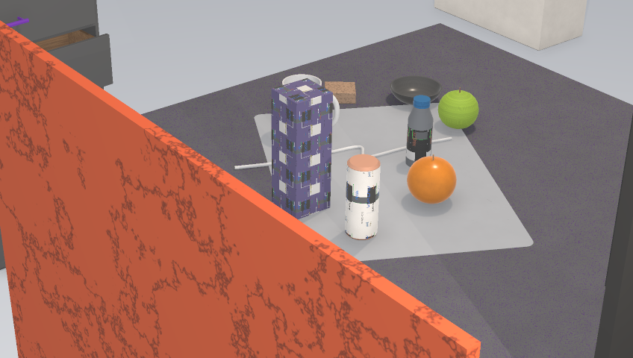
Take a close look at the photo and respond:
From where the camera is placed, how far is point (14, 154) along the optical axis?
201.1 cm

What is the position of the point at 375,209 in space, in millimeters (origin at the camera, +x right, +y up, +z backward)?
(95, -48, -1859)

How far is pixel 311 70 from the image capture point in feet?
8.11

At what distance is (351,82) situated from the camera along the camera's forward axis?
236.3 cm

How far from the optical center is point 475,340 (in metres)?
1.19

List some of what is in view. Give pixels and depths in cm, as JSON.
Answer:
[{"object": "bowl", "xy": [414, 88], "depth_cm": 237.5}, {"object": "box", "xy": [342, 91], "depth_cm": 232.4}]

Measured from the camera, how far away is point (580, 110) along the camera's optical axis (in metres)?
2.32

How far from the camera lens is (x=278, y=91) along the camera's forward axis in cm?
186.4

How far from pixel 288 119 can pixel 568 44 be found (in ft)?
10.52

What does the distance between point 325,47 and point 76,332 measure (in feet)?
9.49

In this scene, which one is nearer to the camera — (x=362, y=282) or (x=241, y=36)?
(x=362, y=282)

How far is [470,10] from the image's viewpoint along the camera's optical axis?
5.01 meters

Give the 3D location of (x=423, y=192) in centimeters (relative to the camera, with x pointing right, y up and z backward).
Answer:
(17.9, -2.3, -194.7)

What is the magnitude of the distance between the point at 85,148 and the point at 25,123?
216mm

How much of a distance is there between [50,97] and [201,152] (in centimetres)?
39.0

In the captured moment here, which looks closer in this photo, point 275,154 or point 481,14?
point 275,154

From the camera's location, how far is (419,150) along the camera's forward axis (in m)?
2.08

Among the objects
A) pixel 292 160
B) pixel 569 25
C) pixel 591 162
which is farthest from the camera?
pixel 569 25
